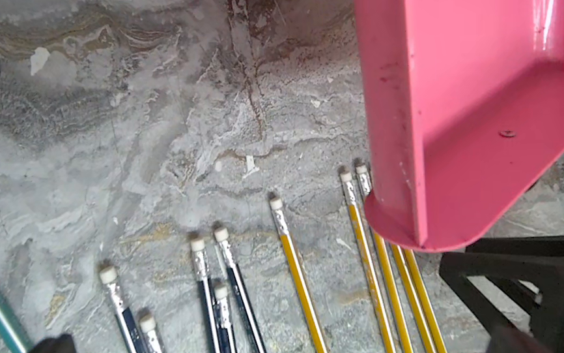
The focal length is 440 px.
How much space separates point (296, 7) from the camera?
0.26m

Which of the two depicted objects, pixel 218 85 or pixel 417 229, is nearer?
pixel 417 229

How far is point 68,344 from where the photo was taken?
0.329ft

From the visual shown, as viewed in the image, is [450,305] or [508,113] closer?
[508,113]

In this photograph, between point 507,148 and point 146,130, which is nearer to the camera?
point 507,148

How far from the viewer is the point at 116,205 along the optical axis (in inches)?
8.50

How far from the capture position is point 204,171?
0.781 feet

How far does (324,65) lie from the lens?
0.908 ft

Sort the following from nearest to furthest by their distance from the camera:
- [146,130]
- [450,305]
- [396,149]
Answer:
[396,149], [146,130], [450,305]

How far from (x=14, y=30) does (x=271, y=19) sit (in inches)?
5.29

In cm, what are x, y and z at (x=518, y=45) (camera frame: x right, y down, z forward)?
(12.7, -6.6, 22.6)

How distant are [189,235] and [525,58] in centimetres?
20.3

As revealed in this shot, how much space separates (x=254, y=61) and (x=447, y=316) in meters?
0.23

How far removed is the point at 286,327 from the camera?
0.27 m

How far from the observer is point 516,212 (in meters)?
0.39

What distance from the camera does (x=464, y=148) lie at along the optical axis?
0.20 metres

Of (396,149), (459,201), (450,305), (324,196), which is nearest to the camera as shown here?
(396,149)

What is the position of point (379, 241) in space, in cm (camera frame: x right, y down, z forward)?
(6.5, 3.8, 30.3)

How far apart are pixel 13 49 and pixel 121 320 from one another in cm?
12.5

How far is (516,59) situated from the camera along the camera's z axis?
22.9 centimetres

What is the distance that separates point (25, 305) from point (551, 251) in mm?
297

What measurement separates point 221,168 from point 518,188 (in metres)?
0.14

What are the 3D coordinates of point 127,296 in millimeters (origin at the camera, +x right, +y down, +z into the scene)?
(-74, 52, 222)
